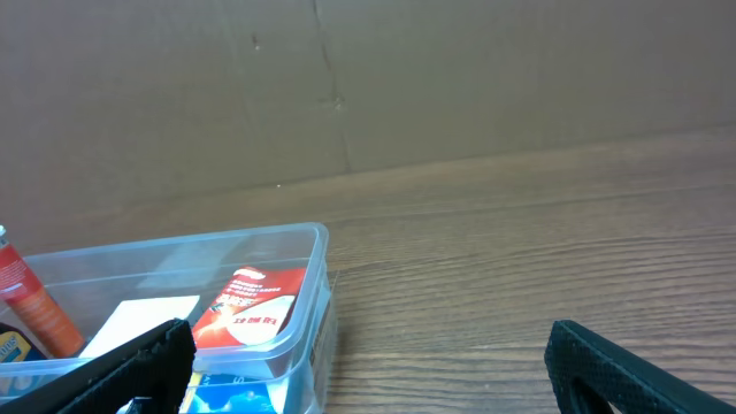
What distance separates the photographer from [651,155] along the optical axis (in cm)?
50.7

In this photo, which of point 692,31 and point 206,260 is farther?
point 692,31

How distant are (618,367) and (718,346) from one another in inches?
11.28

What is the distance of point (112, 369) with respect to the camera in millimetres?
68

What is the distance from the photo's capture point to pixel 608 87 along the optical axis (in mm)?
543

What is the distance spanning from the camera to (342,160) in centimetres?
63.2

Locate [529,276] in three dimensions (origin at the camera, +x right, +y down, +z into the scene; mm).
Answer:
(156, 67, 352)

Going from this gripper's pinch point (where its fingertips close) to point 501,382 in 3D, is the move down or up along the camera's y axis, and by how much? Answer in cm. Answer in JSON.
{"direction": "down", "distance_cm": 9.2}

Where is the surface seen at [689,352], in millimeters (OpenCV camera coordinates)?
(227, 103, 259)

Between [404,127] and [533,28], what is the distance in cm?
22.5

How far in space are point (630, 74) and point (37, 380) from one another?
0.725 meters

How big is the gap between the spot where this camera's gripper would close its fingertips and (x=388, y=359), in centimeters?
22.5

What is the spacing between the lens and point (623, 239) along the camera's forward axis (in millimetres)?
372

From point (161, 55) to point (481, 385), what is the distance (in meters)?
0.616

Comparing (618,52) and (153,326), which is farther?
(618,52)

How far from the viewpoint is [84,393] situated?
0.062 metres

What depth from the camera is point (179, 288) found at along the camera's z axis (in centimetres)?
35.8

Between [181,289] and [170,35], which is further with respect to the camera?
[170,35]

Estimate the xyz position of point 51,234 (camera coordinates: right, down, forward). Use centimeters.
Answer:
(-55.6, 5.1, 65.6)

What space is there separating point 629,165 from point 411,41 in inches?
13.51

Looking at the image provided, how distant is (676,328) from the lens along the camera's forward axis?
276mm

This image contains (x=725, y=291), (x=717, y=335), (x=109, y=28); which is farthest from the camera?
(x=109, y=28)

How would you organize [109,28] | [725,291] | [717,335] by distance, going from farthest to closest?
1. [109,28]
2. [725,291]
3. [717,335]

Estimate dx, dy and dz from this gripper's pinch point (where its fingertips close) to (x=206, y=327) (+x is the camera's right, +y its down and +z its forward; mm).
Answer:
(-116, 55, 179)

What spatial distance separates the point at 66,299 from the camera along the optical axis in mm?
371

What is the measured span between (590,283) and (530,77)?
0.337m

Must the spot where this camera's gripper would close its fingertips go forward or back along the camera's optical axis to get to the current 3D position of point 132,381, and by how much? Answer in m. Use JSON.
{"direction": "back", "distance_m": 0.021}
